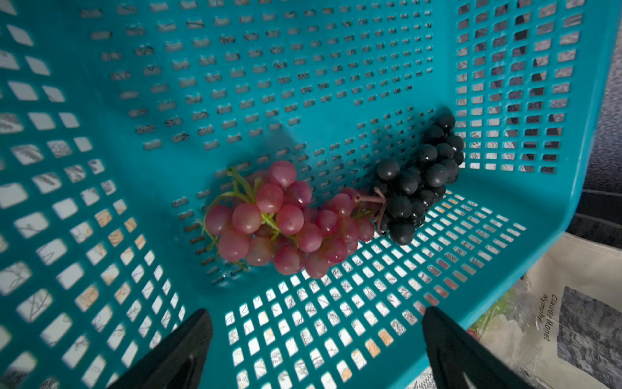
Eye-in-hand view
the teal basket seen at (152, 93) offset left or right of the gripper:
left by 4 inches
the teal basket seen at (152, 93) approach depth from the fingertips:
3 inches
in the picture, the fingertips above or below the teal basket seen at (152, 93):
below
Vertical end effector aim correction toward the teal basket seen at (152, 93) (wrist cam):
up
